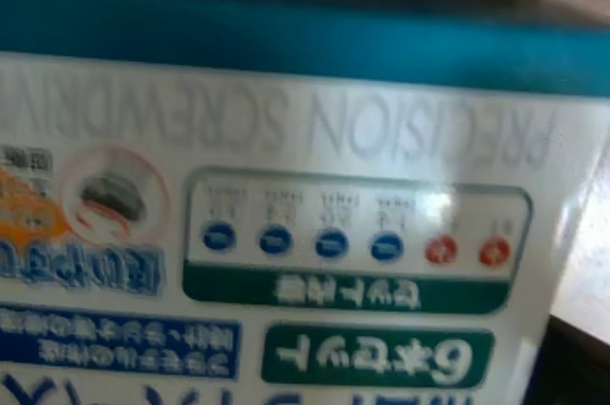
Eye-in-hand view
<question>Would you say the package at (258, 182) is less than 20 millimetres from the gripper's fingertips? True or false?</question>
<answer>false</answer>
